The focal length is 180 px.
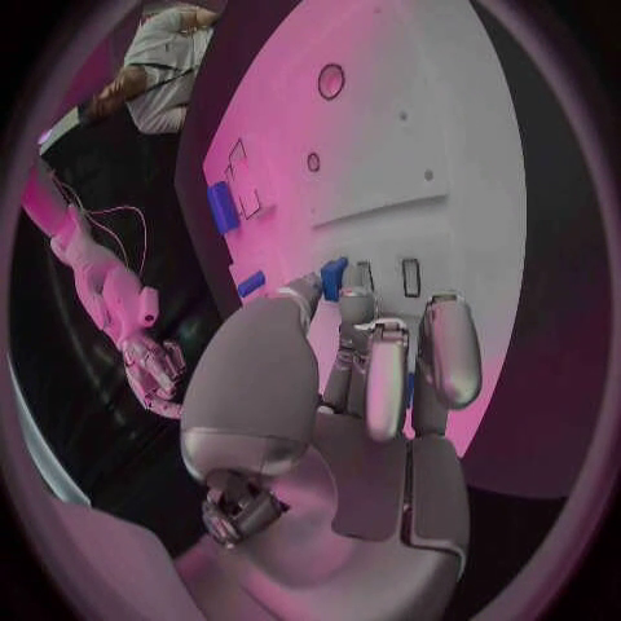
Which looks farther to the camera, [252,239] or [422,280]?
[252,239]

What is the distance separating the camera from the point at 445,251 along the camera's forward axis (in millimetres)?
87

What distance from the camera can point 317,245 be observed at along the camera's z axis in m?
0.15

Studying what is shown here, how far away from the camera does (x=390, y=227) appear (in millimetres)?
105

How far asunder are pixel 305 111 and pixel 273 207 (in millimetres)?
83

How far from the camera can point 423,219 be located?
0.09 m

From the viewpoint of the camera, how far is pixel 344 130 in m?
0.09

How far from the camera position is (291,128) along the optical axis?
0.11m

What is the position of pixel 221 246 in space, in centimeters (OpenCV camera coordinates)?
(-16.9, -9.5, 29.3)

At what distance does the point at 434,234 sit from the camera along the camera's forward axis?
0.290ft

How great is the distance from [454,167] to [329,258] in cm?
10.7

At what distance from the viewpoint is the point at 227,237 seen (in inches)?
10.31

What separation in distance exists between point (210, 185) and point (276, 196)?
0.17 meters

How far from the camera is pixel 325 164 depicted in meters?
0.11

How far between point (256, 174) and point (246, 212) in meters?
0.04

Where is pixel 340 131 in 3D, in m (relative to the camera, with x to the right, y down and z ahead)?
(0.018, -0.094, 0.092)

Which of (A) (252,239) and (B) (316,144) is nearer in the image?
(B) (316,144)

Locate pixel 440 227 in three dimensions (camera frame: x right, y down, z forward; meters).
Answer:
(0.076, -0.040, 0.084)

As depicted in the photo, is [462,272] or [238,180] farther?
[238,180]

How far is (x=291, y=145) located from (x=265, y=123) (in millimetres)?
40

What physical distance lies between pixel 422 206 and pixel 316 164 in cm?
7.8

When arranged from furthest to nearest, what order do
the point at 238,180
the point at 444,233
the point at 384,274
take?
1. the point at 238,180
2. the point at 384,274
3. the point at 444,233

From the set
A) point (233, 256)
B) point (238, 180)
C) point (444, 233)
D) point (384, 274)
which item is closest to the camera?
point (444, 233)
